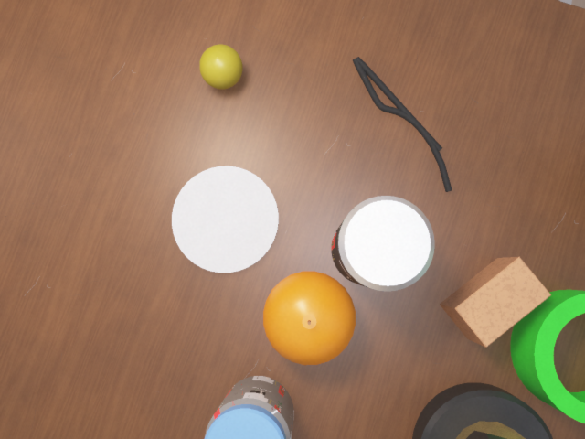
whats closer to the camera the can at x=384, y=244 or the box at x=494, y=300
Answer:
The can
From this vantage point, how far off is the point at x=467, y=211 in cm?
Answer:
45.8 cm
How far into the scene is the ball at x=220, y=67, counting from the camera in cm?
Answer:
44.0 cm
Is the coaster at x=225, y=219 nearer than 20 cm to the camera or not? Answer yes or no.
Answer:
No
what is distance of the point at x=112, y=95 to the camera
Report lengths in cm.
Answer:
48.1 cm
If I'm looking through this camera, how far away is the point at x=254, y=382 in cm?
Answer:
41.7 cm
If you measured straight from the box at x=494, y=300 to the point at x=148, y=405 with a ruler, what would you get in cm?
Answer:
31.7 cm
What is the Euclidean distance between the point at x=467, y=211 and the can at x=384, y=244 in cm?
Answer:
15.9 cm
